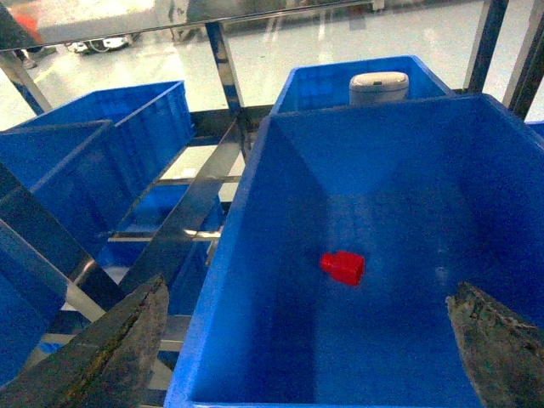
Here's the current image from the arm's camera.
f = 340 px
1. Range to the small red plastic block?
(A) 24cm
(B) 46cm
(B)
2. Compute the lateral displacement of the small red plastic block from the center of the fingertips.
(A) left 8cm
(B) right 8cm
(B)
